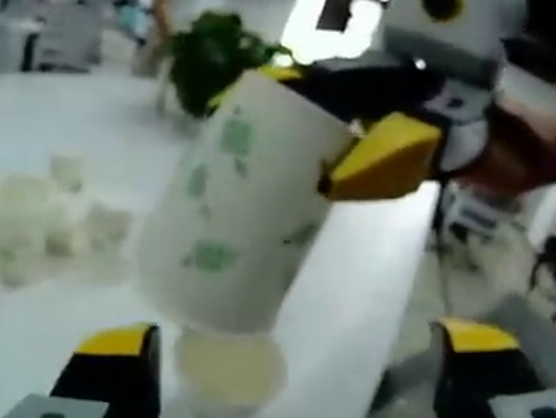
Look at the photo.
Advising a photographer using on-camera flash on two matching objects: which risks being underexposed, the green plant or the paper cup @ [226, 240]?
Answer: the green plant
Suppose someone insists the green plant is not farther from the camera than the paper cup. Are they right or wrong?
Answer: wrong
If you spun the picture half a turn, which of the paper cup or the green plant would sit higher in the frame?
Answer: the paper cup
